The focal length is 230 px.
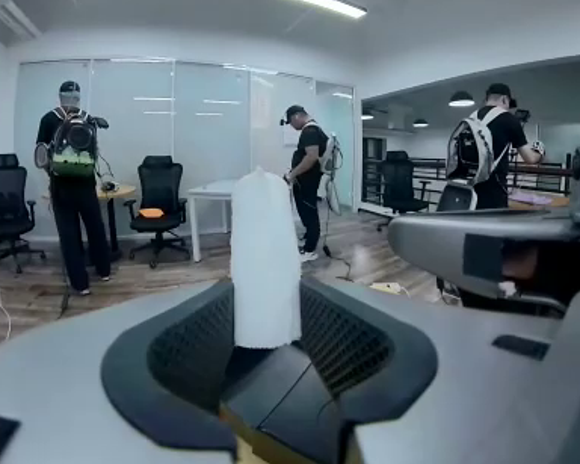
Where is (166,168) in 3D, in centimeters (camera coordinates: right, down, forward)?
(-138.1, -66.1, 225.9)

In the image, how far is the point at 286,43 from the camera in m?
2.762

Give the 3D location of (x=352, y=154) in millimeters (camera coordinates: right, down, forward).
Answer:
(1208, -1404, 4068)

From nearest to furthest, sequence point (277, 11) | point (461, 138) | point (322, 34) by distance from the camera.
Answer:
point (461, 138) → point (277, 11) → point (322, 34)

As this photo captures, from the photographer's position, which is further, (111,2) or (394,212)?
(394,212)

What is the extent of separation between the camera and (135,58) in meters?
1.908

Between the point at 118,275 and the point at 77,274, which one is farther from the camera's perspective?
the point at 118,275

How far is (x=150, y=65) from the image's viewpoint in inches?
80.15

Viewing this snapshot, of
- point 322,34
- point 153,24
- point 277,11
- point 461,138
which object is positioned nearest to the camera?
point 461,138

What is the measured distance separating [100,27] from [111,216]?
248.6cm

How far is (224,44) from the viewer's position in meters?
2.372

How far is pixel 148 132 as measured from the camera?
2.330 metres

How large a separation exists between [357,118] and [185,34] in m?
3.268

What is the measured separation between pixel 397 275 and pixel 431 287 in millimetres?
320

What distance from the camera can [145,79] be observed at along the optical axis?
207.6 centimetres

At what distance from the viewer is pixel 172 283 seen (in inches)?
73.87

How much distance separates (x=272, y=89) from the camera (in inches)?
114.91

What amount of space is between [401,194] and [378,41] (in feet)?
8.833

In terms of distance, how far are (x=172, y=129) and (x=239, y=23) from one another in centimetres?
189.8

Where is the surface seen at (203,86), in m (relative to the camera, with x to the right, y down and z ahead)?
(-1.147, -1.879, 2.450)

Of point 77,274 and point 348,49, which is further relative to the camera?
point 348,49

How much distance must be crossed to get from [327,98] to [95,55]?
362.0cm

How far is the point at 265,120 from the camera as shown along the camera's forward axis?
3.006 m
